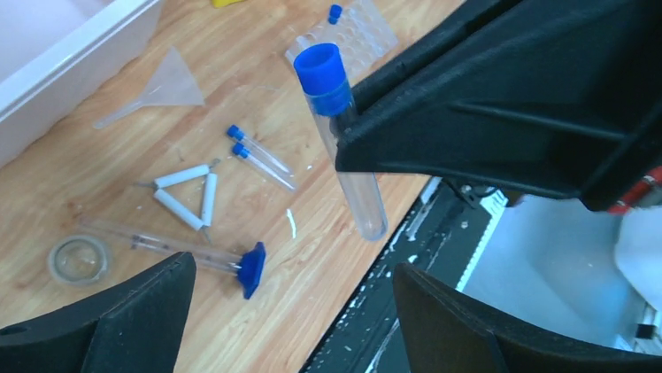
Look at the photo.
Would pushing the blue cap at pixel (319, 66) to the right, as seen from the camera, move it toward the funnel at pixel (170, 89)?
no
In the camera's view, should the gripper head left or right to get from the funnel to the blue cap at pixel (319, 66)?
right
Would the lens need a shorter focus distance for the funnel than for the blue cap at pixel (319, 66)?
no
